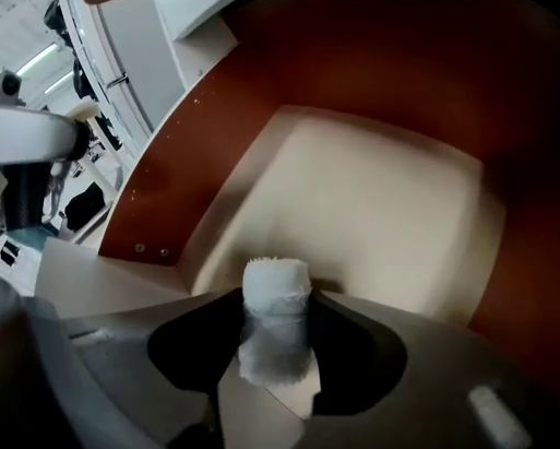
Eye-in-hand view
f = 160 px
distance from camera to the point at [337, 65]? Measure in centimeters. That's 10.4 centimeters.
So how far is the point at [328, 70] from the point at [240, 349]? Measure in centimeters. It comes to 23.4 centimeters.
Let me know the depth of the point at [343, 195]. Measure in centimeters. 13.8 centimeters.
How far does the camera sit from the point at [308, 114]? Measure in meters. Its depth is about 0.176 meters.
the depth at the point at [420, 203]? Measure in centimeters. Approximately 11.0 centimeters.
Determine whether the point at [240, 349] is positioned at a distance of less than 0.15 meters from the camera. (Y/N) Y
